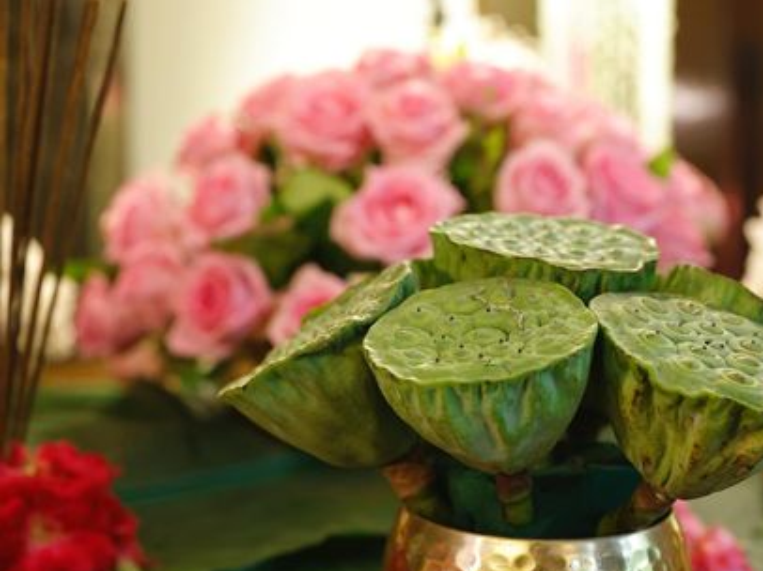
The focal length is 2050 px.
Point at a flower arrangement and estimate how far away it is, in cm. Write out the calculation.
Position in the image: (354, 203)
Edges: (89, 277), (630, 130)
Span in the image = sqrt((630 - 89)**2 + (277 - 130)**2) = 561 px
Physical span ~ 32.7 cm
Depth = focal length * physical span / span in the image = 2050 * 32.7 / 561 = 119.5 cm
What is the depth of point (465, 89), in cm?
120.1
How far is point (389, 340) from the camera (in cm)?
70.8
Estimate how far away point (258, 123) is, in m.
1.246
